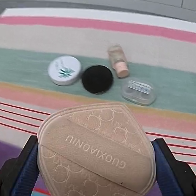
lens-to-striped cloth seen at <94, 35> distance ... 42 cm
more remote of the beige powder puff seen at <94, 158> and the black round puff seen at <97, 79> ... The black round puff
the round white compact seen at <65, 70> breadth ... 6 cm
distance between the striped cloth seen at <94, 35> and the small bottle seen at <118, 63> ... 11 cm
